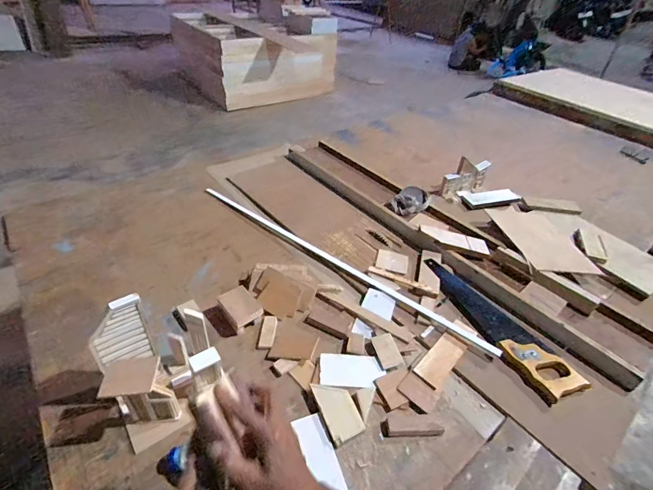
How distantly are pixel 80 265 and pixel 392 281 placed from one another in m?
0.75

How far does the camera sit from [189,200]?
1.11 metres

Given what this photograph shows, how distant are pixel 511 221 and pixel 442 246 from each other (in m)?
0.33

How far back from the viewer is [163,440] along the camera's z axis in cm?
58.6

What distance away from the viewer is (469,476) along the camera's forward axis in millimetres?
1293

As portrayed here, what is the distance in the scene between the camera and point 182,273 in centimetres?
89.5

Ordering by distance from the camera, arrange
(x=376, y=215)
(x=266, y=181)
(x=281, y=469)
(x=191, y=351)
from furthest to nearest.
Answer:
1. (x=266, y=181)
2. (x=376, y=215)
3. (x=191, y=351)
4. (x=281, y=469)

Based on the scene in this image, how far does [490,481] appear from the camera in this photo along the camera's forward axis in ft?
4.10

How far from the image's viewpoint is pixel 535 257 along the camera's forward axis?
3.541ft

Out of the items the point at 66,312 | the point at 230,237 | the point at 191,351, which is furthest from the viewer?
the point at 230,237

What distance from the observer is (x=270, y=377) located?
67.9cm

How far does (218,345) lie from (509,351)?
579 millimetres

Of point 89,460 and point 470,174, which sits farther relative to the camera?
point 470,174

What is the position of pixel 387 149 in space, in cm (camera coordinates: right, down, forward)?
(26.5, -41.2, 152.9)

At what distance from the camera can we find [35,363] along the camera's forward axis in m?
0.68

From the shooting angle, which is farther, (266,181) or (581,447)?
(266,181)

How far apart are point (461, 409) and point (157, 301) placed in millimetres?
665

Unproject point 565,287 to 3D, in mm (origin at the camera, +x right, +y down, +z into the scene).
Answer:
(566, 99, 841)

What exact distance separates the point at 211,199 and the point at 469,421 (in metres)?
0.89

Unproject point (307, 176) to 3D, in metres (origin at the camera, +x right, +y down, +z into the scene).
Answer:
(-0.064, -0.241, 1.246)

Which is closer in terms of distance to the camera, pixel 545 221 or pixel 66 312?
pixel 66 312

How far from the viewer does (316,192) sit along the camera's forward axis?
1179 mm

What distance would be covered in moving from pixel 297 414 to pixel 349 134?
4.073 feet
